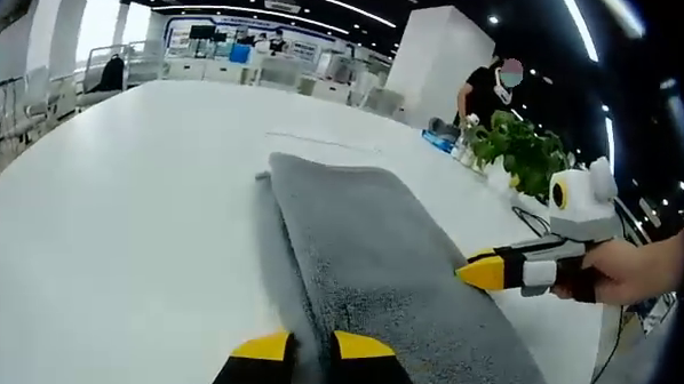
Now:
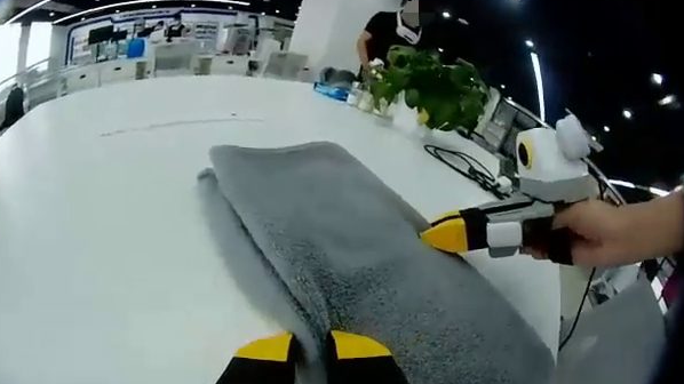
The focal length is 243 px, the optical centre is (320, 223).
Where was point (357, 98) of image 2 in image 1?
[460, 153]
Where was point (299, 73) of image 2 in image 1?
[395, 112]
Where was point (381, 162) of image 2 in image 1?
[488, 216]
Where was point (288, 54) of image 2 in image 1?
[384, 90]
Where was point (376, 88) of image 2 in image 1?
[480, 148]
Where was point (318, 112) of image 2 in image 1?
[435, 162]
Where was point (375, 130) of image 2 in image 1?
[478, 187]
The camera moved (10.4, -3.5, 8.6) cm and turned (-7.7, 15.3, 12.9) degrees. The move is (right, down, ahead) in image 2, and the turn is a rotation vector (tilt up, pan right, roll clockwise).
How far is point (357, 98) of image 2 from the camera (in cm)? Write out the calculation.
Same point in image 1: (460, 153)
Lens distortion: too large to triangulate
Estimated depth ≈ 74.9 cm
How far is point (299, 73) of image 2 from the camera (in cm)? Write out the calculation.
Same point in image 1: (395, 112)
Lens distortion: too large to triangulate
Estimated depth ≈ 247.7 cm
